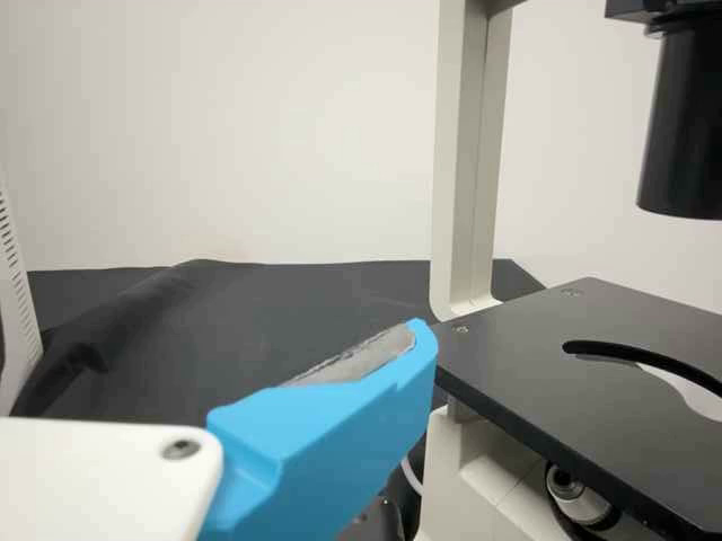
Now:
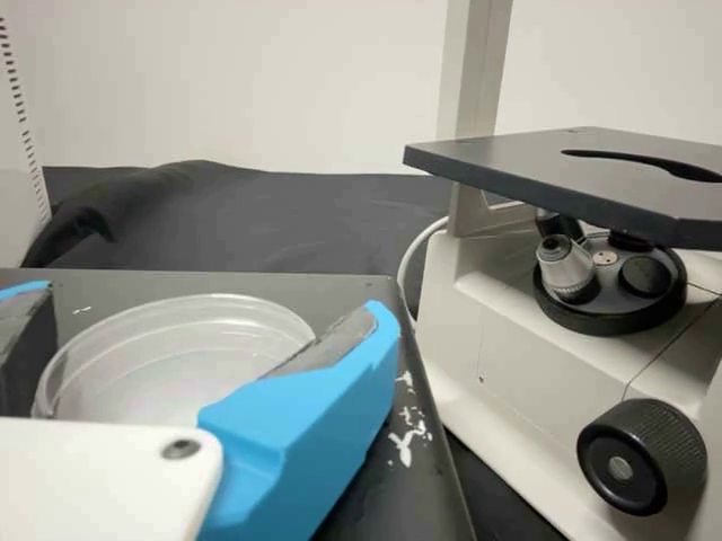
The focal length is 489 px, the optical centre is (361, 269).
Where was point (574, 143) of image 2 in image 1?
[577, 322]
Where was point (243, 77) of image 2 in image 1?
[241, 178]
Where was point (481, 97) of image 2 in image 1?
[472, 262]
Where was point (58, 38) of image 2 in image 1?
[61, 151]
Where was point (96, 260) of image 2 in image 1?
[86, 402]
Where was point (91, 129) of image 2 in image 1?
[93, 233]
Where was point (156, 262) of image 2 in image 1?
[148, 398]
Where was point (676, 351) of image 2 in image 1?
out of view
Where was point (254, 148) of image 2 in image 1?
[253, 243]
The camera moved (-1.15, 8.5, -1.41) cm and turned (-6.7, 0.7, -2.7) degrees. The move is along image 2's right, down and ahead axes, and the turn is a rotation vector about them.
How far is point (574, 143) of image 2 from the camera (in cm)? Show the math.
Same point in image 1: (577, 322)
Lens distortion: small
With the camera's turn undone = (577, 322) rotated by (6.7, -0.7, 2.7) degrees = (567, 274)
Parallax in y = 274 - 143 = 131 px
Pixels from centre = 274 - 269 = 5 px
Depth = (focal length * move down - pixels from centre * move ahead) / parallax = (489 * 8.5 - 5 * (-1.41)) / 131 = (4156.5 - (-7.05)) / 131 = 4163.55 / 131 = 31.8 cm
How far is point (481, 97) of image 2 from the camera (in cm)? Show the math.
Same point in image 1: (472, 262)
Lens distortion: small
With the camera's turn undone = (472, 262) rotated by (6.7, -0.7, 2.7) degrees = (468, 210)
Parallax in y = 210 - 97 = 113 px
Pixels from centre = 210 - 269 = -59 px
Depth = (focal length * move down - pixels from centre * move ahead) / parallax = (489 * 8.5 - (-59) * (-1.41)) / 113 = (4156.5 - 83.19) / 113 = 4073.31 / 113 = 36.0 cm
